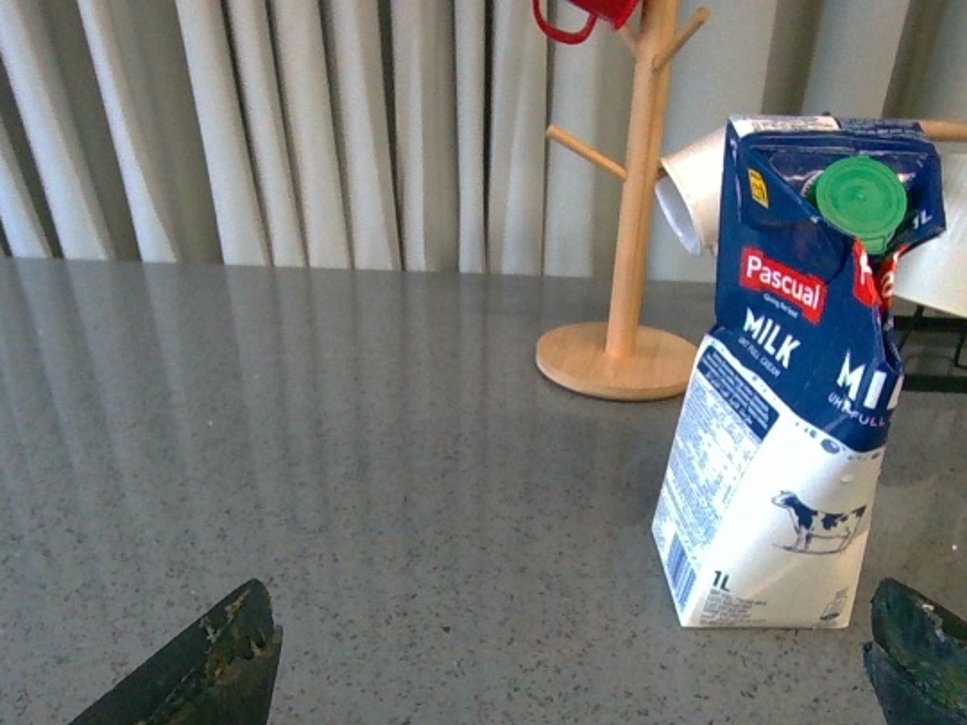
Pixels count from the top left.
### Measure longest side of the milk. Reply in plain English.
Roughly 19 centimetres.

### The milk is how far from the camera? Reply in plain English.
Its depth is about 24 centimetres.

